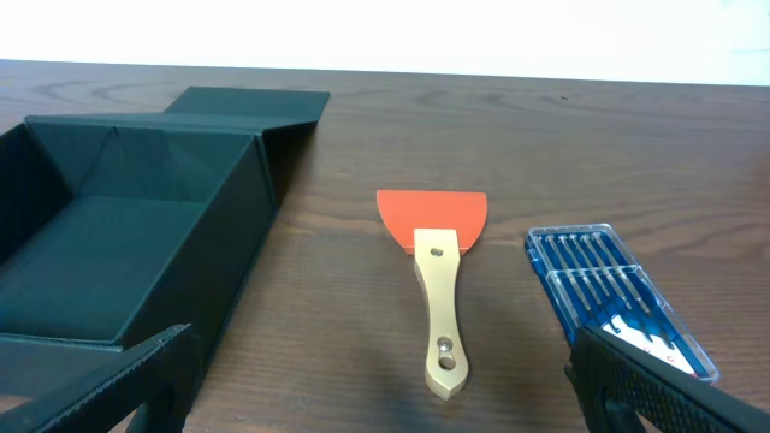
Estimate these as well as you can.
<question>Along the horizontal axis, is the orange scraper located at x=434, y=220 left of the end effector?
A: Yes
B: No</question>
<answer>B</answer>
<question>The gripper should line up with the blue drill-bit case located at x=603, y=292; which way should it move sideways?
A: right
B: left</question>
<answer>A</answer>
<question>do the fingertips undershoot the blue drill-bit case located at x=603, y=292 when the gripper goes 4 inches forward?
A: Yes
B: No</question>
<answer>A</answer>
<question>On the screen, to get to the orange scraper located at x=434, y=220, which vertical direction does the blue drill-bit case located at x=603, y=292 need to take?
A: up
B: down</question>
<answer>A</answer>
